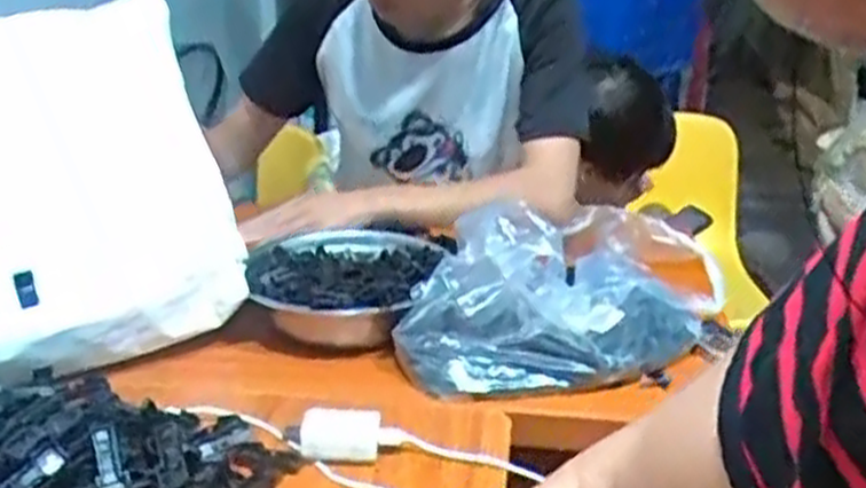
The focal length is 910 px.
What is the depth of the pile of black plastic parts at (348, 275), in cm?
84.2
